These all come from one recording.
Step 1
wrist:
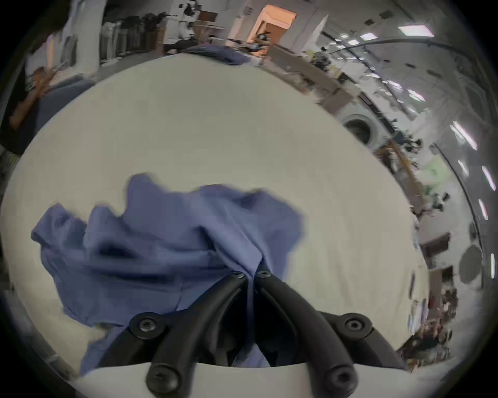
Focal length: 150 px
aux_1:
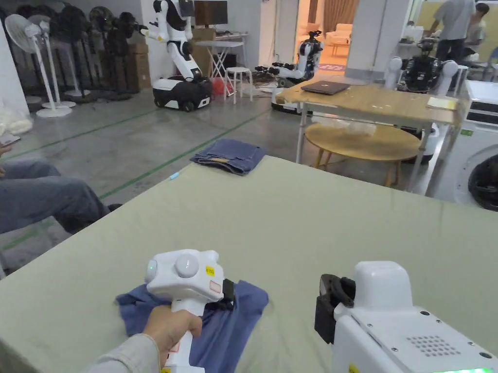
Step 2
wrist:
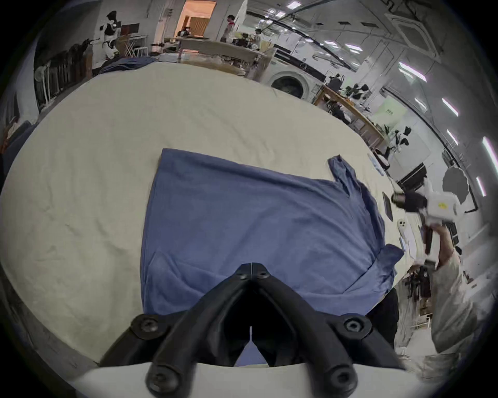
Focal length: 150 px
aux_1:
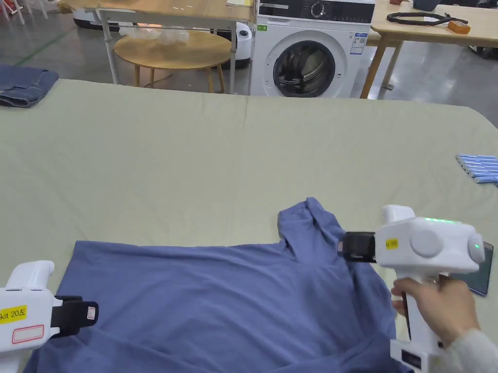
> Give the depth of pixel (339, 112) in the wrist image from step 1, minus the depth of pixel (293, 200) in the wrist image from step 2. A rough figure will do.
76 cm
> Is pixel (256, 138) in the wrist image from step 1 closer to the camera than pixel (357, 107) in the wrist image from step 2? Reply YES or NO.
YES
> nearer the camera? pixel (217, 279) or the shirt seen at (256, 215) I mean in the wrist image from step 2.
Pixel (217, 279)
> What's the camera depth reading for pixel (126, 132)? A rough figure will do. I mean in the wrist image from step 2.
21 cm
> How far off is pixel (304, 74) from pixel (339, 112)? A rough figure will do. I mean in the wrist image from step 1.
48 cm
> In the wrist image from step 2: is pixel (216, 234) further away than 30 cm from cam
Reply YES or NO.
NO
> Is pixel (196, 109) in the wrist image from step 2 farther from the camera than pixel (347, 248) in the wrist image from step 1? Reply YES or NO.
YES
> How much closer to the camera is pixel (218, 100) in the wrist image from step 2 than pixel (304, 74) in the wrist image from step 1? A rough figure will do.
58 cm
